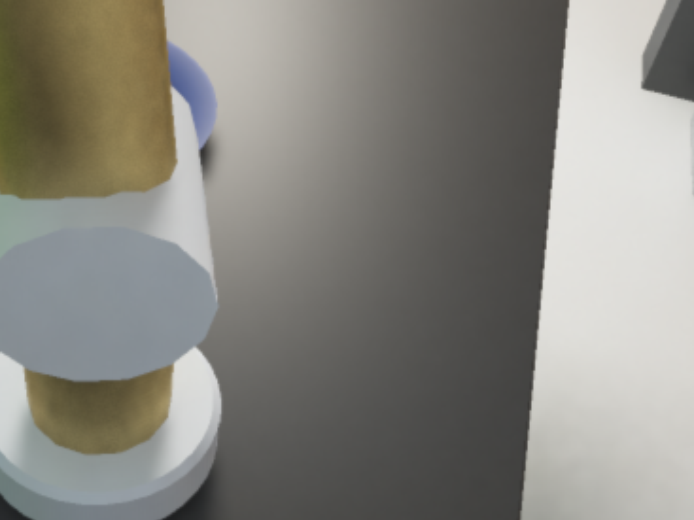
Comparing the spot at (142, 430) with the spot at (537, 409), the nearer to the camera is the spot at (142, 430).
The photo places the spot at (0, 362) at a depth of 52 cm.
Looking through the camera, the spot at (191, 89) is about 72 cm away.
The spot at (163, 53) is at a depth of 37 cm.
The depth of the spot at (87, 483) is 48 cm.
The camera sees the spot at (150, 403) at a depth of 48 cm.
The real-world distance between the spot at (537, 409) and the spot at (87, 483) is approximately 105 cm.
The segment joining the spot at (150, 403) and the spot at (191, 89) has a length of 29 cm.
